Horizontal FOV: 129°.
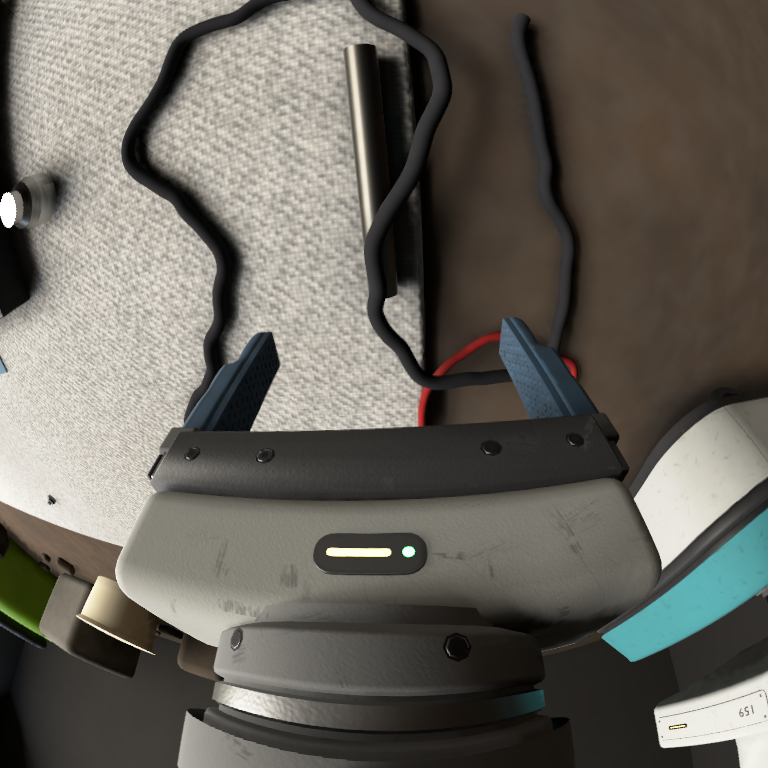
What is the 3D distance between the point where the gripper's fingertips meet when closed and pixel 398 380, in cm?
14.8

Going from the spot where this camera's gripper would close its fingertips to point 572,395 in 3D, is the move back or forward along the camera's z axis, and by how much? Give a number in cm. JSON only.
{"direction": "back", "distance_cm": 6.1}

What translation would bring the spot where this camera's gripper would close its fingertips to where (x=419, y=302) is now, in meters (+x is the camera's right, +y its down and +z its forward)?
(0.027, -0.044, 0.103)

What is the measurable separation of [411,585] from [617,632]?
0.585 meters

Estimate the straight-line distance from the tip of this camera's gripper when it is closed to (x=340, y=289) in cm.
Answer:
11.6

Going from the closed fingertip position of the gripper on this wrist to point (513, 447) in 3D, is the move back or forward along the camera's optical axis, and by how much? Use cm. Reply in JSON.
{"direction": "back", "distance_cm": 9.2}

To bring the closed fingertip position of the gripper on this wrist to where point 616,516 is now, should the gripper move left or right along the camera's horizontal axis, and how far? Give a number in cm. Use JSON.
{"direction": "right", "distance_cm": 4.2}

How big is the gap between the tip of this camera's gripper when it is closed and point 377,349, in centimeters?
12.9

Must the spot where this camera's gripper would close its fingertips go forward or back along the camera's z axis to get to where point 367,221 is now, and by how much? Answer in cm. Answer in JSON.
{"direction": "forward", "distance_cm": 4.8}

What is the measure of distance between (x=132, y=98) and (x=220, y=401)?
27.8 cm

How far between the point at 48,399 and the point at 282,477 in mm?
547

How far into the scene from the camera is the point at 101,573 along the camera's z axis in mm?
879

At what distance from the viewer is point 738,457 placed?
22.0cm

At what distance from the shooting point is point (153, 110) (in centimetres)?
15.8

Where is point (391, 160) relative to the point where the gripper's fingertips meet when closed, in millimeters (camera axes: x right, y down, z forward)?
(4, -134, 39)

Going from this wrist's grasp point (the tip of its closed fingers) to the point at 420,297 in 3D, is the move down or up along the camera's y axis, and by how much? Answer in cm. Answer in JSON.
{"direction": "up", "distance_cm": 4.8}

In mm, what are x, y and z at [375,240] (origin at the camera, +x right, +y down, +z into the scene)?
(-5, -91, 205)

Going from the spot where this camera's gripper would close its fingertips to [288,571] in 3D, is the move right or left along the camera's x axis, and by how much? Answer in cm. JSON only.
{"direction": "left", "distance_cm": 1.7}

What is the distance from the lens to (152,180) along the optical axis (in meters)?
0.187

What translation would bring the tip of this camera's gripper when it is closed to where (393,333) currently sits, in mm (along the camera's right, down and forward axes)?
(5, -16, 84)
